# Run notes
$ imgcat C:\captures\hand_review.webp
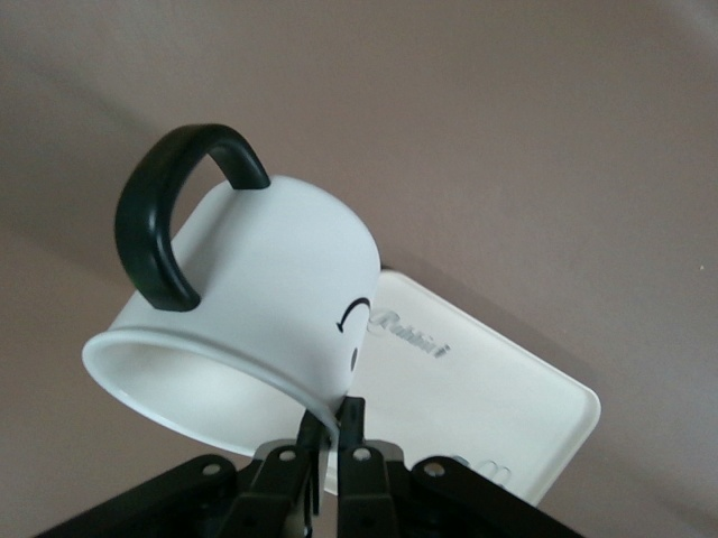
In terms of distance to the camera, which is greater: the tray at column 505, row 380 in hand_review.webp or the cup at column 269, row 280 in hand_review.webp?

Of the tray at column 505, row 380 in hand_review.webp and the cup at column 269, row 280 in hand_review.webp, the one farther from the camera is the tray.

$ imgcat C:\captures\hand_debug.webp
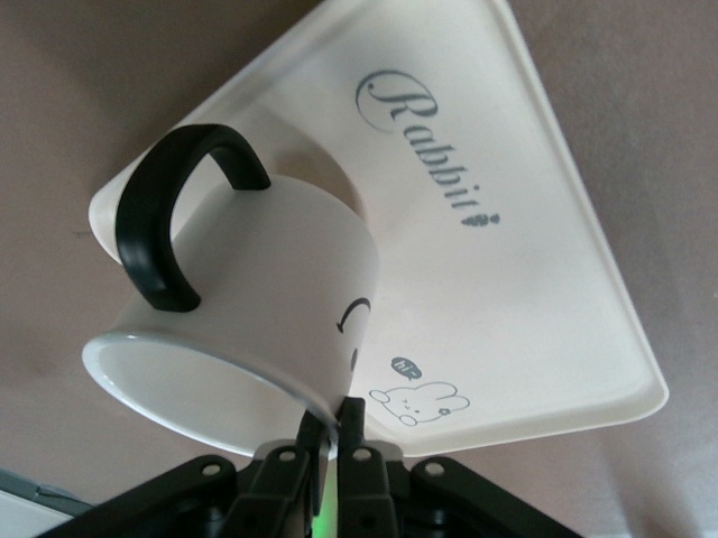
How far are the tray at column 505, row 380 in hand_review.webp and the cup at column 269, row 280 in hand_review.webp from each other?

The distance of the tray at column 505, row 380 in hand_review.webp from the cup at column 269, row 280 in hand_review.webp is about 360 millimeters.

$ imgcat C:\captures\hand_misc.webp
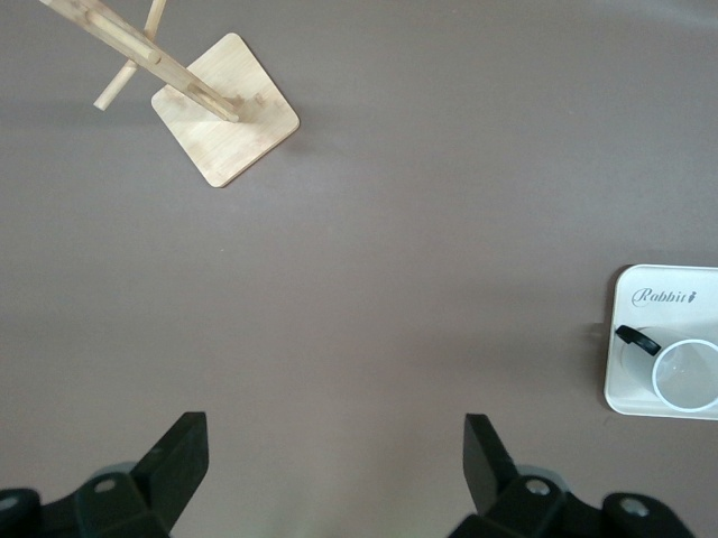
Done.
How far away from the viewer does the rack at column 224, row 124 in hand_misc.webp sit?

In camera coordinates, the rack at column 224, row 124 in hand_misc.webp has a depth of 623 millimeters.

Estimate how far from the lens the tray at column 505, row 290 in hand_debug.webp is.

The distance between the camera and the tray at column 505, row 290 in hand_debug.webp comes out to 232 millimeters.

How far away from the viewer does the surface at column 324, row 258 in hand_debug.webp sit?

The surface at column 324, row 258 in hand_debug.webp has a depth from the camera of 159 millimeters.

